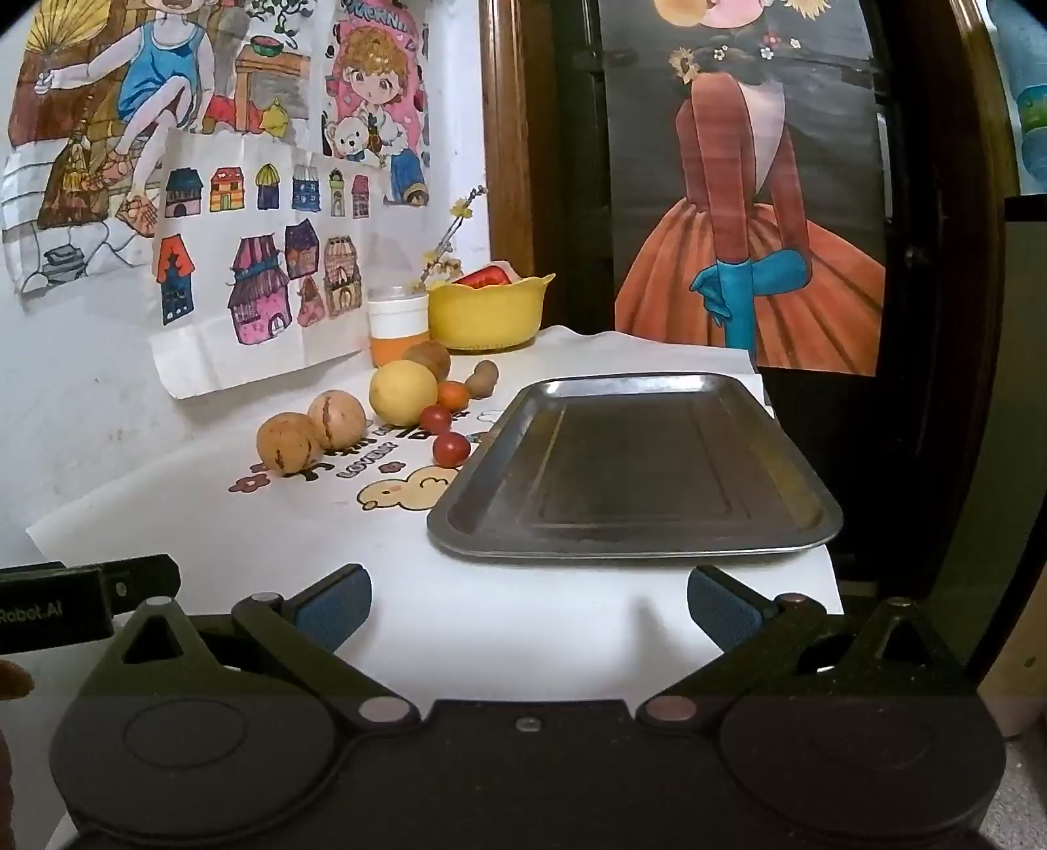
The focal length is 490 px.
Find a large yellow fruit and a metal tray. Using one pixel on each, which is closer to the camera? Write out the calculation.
Large yellow fruit: pixel (401, 388), depth ≈ 38.5 cm
Metal tray: pixel (641, 467), depth ≈ 30.7 cm
Compare the depths: 30.7 < 38.5
Answer: metal tray
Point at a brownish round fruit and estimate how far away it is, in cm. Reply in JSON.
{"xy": [339, 417], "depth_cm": 35.3}
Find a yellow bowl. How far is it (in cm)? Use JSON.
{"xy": [489, 317], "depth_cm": 64.7}
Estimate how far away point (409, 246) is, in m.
0.69
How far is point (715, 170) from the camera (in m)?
0.82
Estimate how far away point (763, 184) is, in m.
0.80
